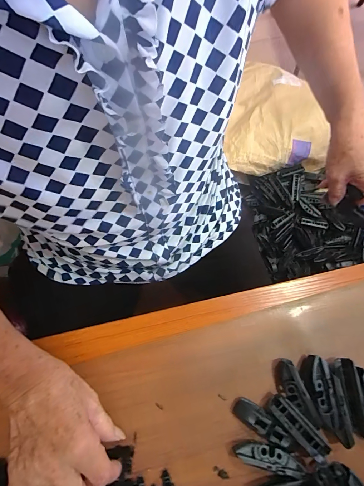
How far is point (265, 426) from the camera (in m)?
0.288
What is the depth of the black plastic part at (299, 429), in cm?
29.6
